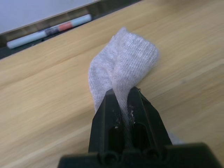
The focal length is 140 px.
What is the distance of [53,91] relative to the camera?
0.115 meters

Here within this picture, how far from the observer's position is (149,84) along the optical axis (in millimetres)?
110

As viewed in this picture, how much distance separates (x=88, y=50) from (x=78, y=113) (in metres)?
0.060

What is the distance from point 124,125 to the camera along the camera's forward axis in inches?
2.84

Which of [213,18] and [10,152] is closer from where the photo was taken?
[10,152]

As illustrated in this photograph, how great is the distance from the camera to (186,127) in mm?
97

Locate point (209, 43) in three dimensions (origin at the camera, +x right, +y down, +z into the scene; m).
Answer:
(0.089, -0.036, 0.123)

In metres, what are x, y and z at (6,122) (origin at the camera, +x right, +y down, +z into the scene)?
(-0.084, 0.031, 0.109)

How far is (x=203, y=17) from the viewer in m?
0.140

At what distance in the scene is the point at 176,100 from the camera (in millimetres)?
104

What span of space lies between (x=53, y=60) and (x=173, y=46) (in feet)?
0.363

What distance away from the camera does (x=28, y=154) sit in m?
0.099

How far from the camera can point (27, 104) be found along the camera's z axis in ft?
0.374

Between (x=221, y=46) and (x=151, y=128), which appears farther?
(x=221, y=46)

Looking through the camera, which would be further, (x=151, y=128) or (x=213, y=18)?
(x=213, y=18)

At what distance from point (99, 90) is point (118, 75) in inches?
0.77

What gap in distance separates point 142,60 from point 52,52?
0.090m
